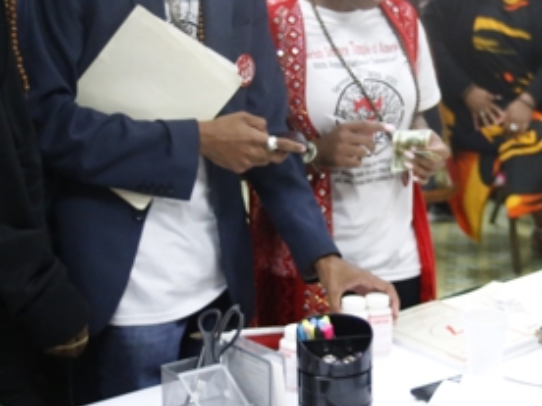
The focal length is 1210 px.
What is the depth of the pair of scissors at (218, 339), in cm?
185.5
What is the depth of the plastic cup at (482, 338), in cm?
199.8
